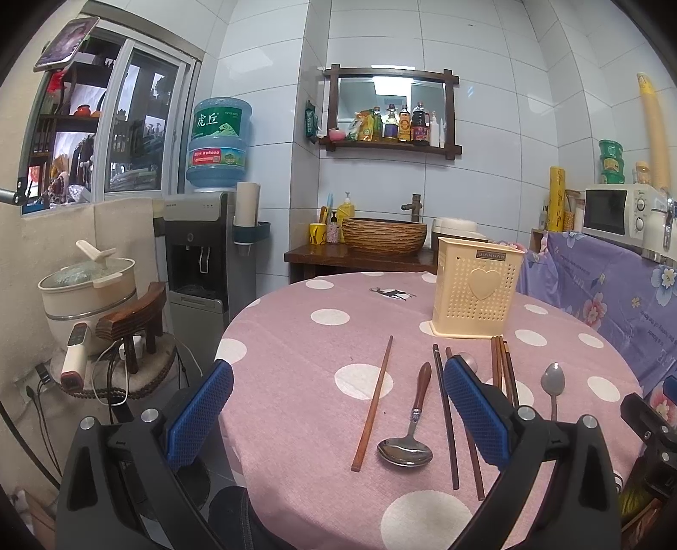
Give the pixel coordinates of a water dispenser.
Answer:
(200,254)

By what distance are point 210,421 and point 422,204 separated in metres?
1.430

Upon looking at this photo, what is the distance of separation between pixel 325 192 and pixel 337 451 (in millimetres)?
1389

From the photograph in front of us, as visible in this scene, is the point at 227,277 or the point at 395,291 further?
the point at 227,277

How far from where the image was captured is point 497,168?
3.919 feet

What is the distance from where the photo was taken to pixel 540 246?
113.2 cm

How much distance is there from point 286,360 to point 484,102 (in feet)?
5.389

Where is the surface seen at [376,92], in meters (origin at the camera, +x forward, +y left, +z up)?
(1.239, -0.220, 1.055)

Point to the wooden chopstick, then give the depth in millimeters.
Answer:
(374, 401), 248 millimeters

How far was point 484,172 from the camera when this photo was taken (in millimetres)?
1219

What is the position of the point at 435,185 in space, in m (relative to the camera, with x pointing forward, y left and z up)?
(1.301, -0.527, 0.489)

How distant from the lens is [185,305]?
96.4 cm

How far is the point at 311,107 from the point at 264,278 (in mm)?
871

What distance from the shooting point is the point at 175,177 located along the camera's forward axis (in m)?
0.975

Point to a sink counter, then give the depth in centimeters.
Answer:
[380, 249], 103.4 centimeters

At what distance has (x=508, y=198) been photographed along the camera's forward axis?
4.004 ft

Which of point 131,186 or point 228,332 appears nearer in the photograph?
point 228,332

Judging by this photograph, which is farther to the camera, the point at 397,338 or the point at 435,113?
the point at 435,113

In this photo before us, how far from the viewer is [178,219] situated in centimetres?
87.3

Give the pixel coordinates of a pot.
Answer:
[87, 288]

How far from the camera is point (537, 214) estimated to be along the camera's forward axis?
1.195m
